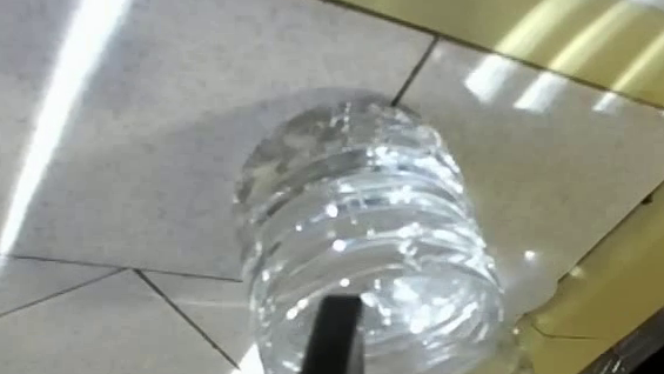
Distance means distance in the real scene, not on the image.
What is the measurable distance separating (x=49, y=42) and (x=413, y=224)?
0.089 meters

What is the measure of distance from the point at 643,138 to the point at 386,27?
99mm

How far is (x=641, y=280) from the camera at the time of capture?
0.310 meters

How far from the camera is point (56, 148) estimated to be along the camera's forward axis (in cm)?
22.2

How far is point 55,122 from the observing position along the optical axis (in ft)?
0.708

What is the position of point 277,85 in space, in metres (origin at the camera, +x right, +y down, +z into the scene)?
(-0.013, -0.025, 0.218)

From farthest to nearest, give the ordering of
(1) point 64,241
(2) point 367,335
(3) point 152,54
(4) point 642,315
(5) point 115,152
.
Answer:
(4) point 642,315 → (1) point 64,241 → (5) point 115,152 → (3) point 152,54 → (2) point 367,335

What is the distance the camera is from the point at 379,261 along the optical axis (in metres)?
0.194

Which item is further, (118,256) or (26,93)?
(118,256)

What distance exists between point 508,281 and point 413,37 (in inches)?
4.73

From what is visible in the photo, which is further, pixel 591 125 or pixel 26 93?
pixel 591 125

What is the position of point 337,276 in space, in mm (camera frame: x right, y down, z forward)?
(2, 20, 193)

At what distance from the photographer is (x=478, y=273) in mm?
199

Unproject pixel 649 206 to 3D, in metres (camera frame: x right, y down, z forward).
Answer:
(0.109, 0.006, 0.286)

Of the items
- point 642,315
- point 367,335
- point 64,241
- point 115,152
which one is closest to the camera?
point 367,335

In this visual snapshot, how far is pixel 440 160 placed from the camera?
0.223 m

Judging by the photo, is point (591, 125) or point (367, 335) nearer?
point (367, 335)

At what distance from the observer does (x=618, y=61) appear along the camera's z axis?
23.6cm

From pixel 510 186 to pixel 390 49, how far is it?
7.3 centimetres

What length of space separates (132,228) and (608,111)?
14.0 cm

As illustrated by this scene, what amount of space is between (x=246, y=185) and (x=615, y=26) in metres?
0.110

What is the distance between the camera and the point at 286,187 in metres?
0.212

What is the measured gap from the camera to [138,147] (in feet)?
0.743
